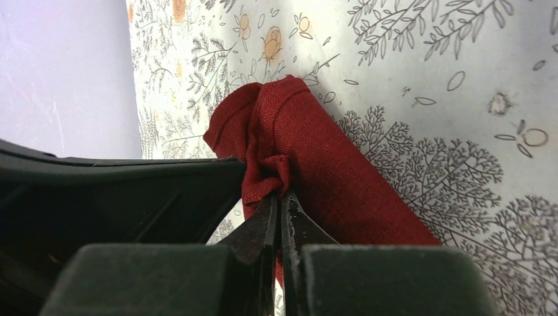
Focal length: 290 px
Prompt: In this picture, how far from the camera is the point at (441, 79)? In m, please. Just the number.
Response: 0.102

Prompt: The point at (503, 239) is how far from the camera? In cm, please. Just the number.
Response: 9.3

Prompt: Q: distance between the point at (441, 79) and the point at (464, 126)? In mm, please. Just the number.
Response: 19

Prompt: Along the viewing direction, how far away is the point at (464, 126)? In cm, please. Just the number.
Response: 9.9

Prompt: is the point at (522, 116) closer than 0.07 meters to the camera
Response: No

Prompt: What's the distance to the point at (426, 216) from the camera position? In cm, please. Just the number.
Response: 11.3

